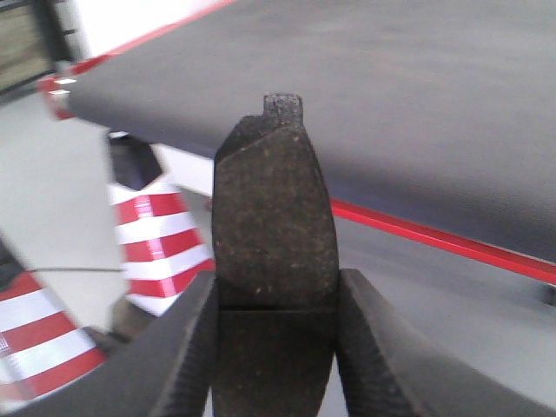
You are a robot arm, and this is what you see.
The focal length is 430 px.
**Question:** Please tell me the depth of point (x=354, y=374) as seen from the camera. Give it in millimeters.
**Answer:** 92mm

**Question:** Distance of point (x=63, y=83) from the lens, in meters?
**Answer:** 0.919m

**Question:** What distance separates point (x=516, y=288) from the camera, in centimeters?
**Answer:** 143.1cm

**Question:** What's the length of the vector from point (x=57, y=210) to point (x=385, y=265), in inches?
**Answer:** 55.2in

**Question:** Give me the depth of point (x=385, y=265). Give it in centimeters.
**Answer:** 155.2cm

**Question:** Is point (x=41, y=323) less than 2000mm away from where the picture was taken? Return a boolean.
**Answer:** true

